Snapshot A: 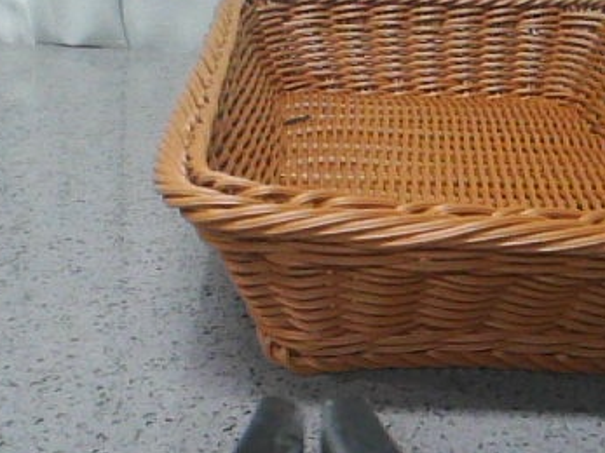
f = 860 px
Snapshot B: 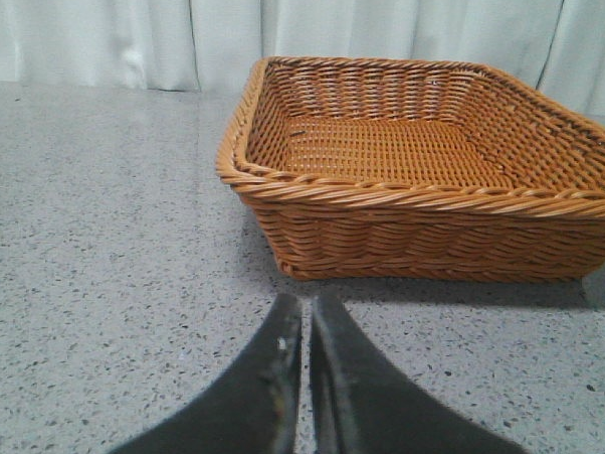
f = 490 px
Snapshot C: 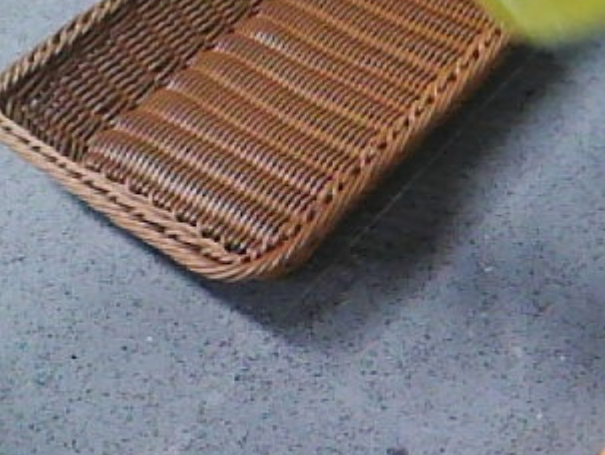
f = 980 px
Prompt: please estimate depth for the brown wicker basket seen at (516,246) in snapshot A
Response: The brown wicker basket seen at (516,246) in snapshot A appears at a camera distance of 8.4 inches.

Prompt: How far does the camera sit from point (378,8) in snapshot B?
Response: The distance between the lens and point (378,8) in snapshot B is 23.0 inches.

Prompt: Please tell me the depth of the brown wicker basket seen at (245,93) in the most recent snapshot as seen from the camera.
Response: The distance from the camera to the brown wicker basket seen at (245,93) in the most recent snapshot is 25.8 inches.

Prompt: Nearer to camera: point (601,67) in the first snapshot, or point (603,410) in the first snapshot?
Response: The nearer to the camera, of point (601,67) in the first snapshot and point (603,410) in the first snapshot, is point (603,410) in the first snapshot.

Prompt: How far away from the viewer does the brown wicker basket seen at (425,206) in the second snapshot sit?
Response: The z-distance from the camera to the brown wicker basket seen at (425,206) in the second snapshot is 8.4 inches.

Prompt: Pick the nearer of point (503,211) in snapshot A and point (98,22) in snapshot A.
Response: In the comparison between point (503,211) in snapshot A and point (98,22) in snapshot A, the closer to the camera is point (503,211) in snapshot A.

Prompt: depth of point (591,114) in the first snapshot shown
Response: The scene depth at point (591,114) in the first snapshot shown is 19.1 inches.

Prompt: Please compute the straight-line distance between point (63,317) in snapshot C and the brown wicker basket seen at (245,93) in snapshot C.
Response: The segment joining point (63,317) in snapshot C and the brown wicker basket seen at (245,93) in snapshot C has a length of 7.3 inches.

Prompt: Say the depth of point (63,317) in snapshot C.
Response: Point (63,317) in snapshot C sits 22.9 inches from the camera.

